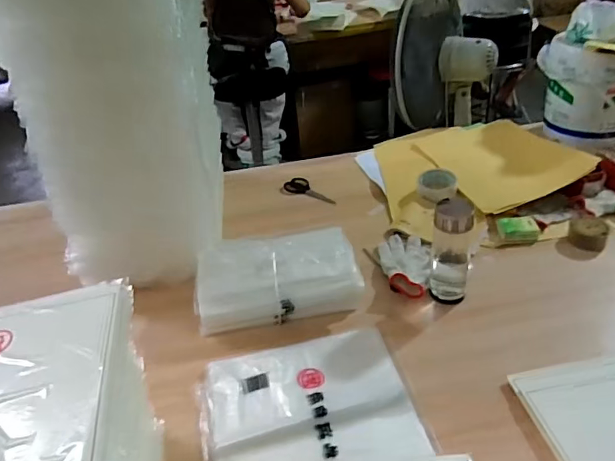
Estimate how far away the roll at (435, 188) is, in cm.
115.7
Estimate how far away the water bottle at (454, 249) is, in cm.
86.4
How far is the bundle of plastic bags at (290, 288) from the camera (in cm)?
91.4
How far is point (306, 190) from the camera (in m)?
1.250
